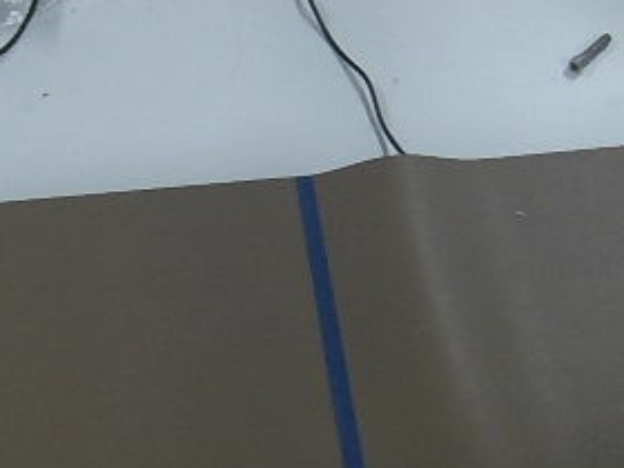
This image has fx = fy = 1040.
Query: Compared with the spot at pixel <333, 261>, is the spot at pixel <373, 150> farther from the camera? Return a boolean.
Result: true
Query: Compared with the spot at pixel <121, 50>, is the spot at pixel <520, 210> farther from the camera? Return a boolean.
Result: false
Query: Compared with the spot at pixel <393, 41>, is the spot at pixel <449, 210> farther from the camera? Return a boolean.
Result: false
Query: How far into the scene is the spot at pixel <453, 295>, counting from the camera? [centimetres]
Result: 56.1
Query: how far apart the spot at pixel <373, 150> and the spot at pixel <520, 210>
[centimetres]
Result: 17.2
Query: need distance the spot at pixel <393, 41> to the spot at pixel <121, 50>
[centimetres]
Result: 20.1
